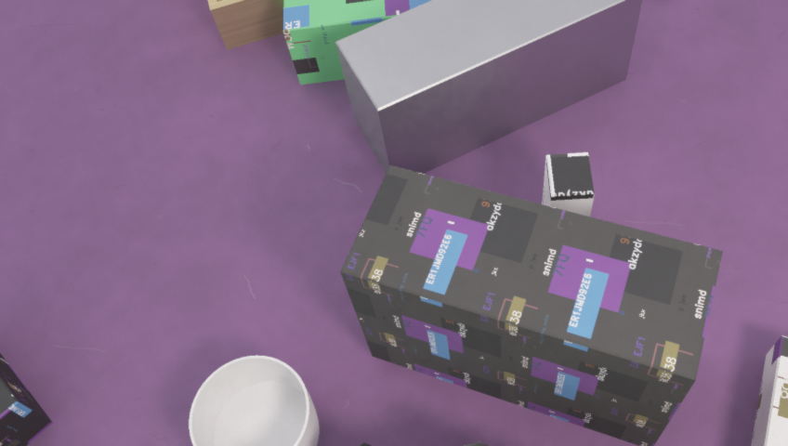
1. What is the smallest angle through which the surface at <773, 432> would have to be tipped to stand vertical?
88 deg.
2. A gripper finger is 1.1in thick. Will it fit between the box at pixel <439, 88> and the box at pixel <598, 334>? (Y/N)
Y.
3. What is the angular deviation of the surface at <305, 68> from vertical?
0 deg.
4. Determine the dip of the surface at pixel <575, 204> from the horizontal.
90 deg.
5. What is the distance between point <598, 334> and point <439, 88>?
6.6in.
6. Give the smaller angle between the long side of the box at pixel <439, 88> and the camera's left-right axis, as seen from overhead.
25 deg.
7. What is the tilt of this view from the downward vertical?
32 deg.
